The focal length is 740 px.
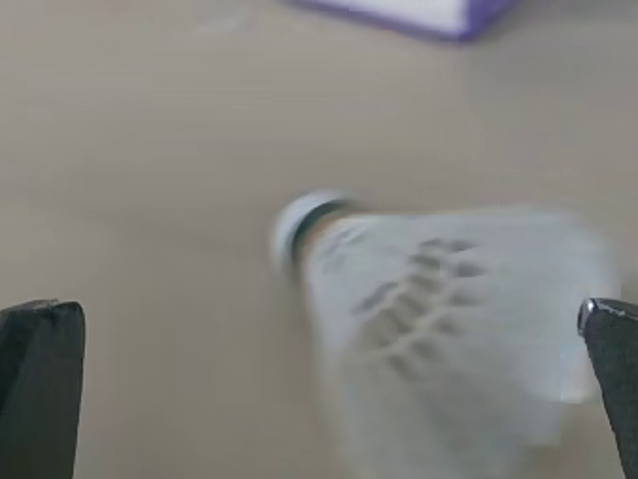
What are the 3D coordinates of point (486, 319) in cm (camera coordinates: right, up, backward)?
(3.3, -1.6, -15.2)

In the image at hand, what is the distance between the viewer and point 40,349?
7.8cm

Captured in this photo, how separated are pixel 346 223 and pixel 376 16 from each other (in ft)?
0.418

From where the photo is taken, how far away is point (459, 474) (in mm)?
144

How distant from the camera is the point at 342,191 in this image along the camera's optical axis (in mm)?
211

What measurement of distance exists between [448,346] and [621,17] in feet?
0.517

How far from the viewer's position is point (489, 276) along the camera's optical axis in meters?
0.156

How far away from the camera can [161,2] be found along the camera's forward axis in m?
0.319

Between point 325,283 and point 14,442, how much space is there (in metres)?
0.100

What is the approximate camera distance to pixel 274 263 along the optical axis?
19.3cm

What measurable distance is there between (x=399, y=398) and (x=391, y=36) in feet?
0.524

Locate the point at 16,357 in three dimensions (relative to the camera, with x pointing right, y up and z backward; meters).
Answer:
(-0.030, -0.012, -0.071)

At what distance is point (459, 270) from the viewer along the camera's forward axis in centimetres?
15.7

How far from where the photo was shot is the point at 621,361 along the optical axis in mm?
95

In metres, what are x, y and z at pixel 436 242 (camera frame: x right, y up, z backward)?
(0.025, -0.001, -0.162)

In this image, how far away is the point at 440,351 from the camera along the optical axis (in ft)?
0.495
